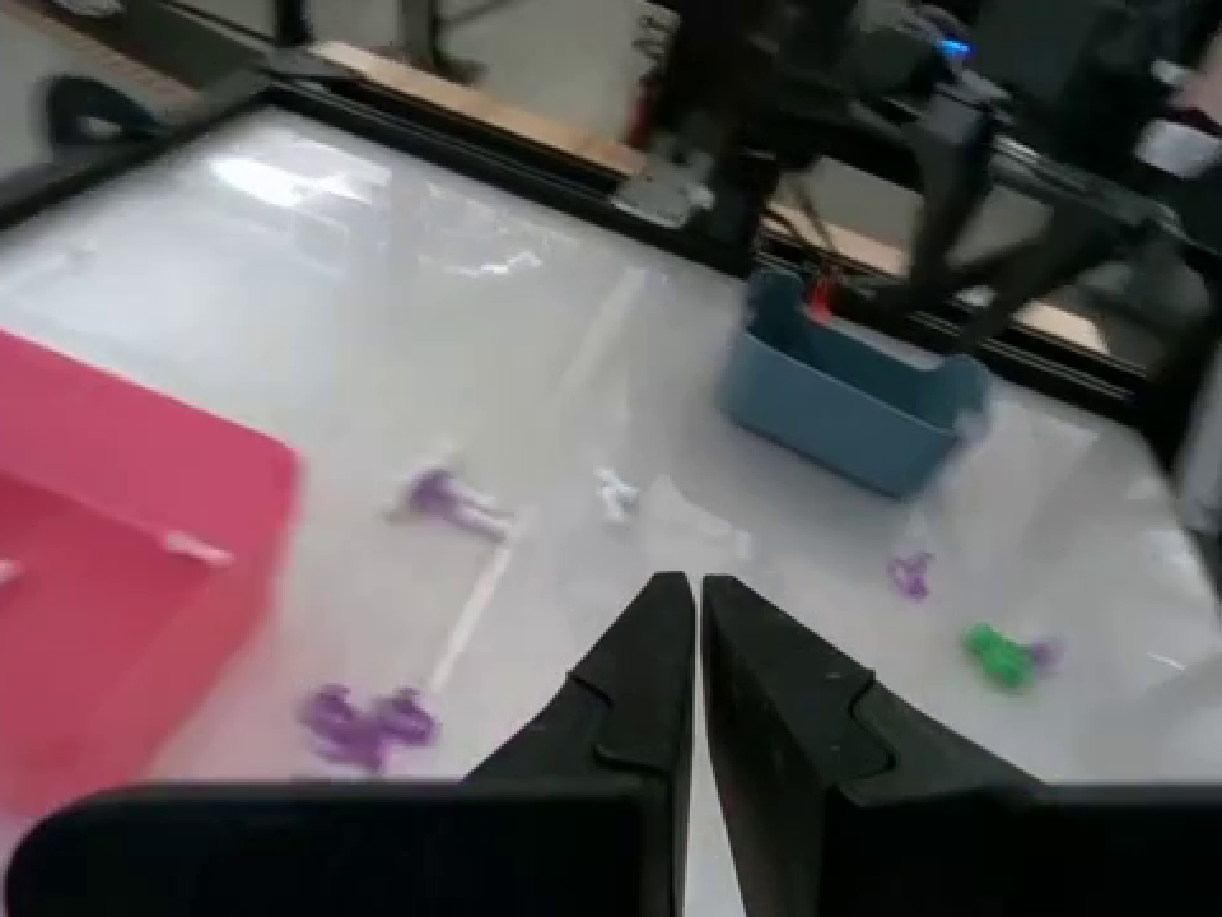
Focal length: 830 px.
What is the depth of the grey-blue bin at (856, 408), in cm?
44.0
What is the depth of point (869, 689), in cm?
7.3
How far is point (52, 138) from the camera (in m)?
0.517
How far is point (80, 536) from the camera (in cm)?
31.5
